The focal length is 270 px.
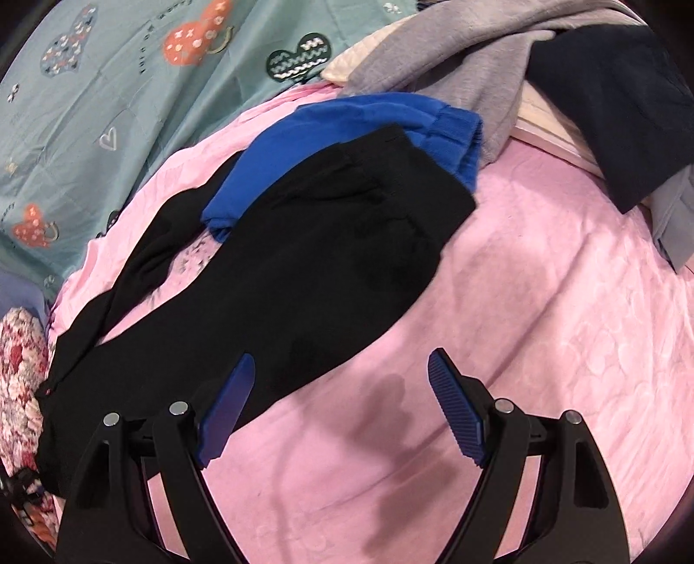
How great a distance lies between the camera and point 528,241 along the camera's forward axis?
0.16m

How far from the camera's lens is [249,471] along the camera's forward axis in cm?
12.9

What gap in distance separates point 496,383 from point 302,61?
24.28 inches

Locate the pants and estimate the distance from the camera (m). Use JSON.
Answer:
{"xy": [312, 260], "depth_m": 0.171}

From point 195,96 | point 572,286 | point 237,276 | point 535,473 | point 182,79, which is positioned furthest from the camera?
point 195,96

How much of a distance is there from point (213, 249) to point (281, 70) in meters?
0.44

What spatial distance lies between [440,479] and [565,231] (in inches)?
7.61

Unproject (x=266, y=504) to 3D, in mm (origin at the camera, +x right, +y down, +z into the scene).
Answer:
(-46, 132, 113)

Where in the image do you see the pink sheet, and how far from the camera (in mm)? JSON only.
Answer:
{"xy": [542, 330], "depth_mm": 122}

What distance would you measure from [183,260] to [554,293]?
0.35 m

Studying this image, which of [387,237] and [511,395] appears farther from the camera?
[387,237]

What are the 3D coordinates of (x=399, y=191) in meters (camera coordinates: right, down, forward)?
(0.036, -0.059, 0.164)

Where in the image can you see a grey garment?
(456, 57)

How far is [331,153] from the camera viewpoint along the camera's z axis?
7.64 inches

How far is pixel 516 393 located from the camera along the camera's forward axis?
11.0cm

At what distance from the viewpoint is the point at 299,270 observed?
0.17m

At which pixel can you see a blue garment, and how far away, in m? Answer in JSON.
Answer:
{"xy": [334, 121], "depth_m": 0.209}

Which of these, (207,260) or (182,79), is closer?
(207,260)

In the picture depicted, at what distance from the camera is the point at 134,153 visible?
363 mm

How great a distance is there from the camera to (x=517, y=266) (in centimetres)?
15.2

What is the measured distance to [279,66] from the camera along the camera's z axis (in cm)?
41.1
